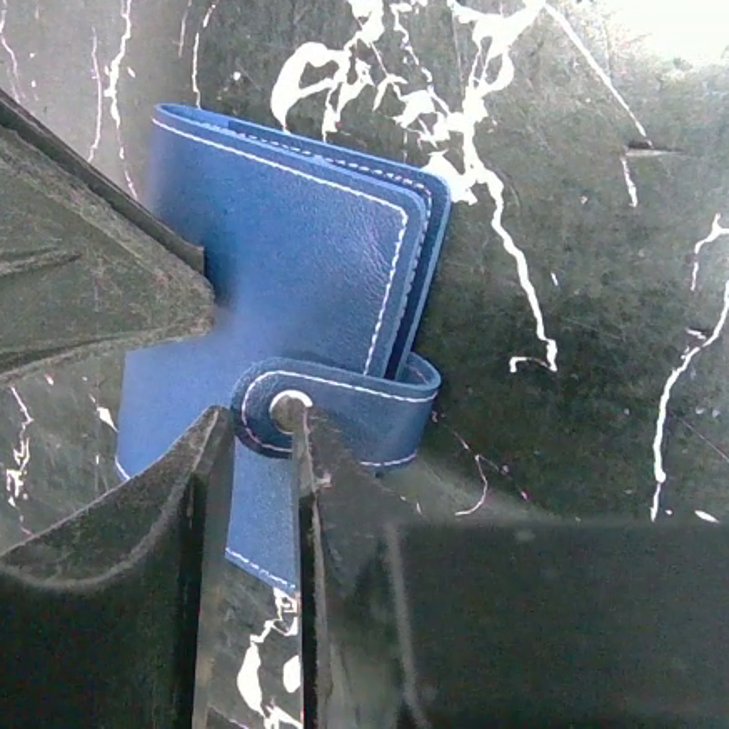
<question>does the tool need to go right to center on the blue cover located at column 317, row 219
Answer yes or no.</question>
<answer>yes</answer>
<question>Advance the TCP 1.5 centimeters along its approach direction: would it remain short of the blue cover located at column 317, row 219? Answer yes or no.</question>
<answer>yes</answer>
